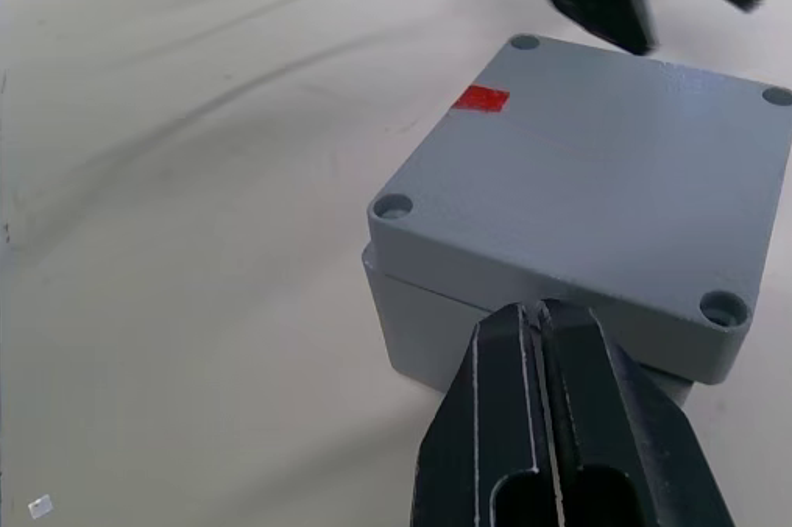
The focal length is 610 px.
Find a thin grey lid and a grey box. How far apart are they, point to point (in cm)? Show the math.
Thin grey lid: pixel (608, 153), depth ≈ 12.2 cm
Grey box: pixel (404, 309), depth ≈ 12.6 cm
Difference in the image plane ≈ 5.2 cm
Depth difference = 12.6 − 12.2 = 0.4 cm
Total distance = √(difference in the image plane² + depth difference²) = √(5.2² + 0.4²) = 5.2 cm
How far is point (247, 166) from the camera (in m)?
0.200
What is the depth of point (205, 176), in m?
0.197
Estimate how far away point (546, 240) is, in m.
0.105
